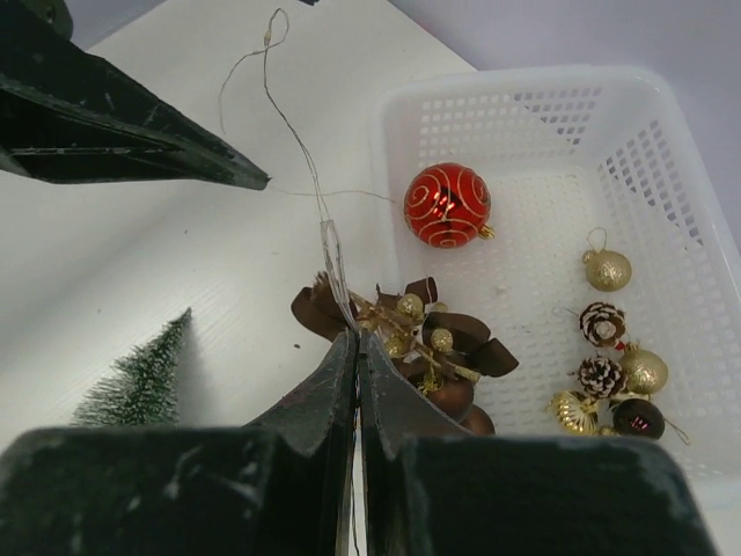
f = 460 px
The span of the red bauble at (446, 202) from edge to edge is 7.5 cm.
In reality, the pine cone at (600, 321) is 3.7 cm wide.
